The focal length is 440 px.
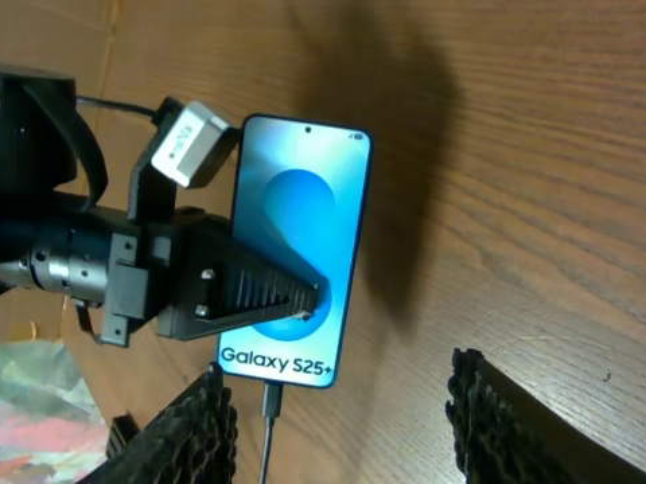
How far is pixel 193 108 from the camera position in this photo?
21.6 cm

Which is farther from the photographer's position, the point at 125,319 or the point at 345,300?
the point at 345,300

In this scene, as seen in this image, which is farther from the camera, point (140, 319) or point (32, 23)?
point (32, 23)

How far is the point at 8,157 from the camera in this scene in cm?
22.2

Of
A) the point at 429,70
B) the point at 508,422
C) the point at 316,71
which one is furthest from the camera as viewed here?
the point at 316,71

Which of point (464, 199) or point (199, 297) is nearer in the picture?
point (199, 297)

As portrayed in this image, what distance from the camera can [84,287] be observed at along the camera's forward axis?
0.773ft

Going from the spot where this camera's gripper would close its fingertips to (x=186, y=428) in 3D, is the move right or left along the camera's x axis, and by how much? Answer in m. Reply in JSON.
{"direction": "left", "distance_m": 0.024}

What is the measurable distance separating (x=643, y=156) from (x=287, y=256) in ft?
0.62

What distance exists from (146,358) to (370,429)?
1.240 ft

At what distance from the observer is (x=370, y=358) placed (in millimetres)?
317

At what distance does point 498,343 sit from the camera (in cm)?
25.2

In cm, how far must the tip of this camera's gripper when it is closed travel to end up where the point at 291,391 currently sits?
29.6

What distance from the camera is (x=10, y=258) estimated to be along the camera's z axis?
0.23 metres

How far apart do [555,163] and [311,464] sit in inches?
11.30

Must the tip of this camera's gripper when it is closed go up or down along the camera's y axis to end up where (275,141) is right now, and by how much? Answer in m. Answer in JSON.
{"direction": "up", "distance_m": 0.089}

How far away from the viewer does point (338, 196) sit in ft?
0.80

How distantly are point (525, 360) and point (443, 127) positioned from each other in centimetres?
15.3

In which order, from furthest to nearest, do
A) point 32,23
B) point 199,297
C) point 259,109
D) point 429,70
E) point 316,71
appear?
point 32,23 → point 259,109 → point 316,71 → point 429,70 → point 199,297

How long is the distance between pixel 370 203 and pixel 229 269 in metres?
0.13

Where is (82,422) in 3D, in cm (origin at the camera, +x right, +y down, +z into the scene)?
(-53.6, 40.4, 97.4)

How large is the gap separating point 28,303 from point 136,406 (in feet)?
1.27

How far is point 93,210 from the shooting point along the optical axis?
0.824ft

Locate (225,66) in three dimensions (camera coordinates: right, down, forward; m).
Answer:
(-0.107, -0.194, 0.481)

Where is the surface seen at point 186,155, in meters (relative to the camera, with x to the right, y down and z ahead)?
(-0.069, -0.044, 0.220)

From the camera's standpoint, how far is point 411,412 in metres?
0.29

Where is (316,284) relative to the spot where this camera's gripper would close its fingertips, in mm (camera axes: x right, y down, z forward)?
(-4, -10, 158)
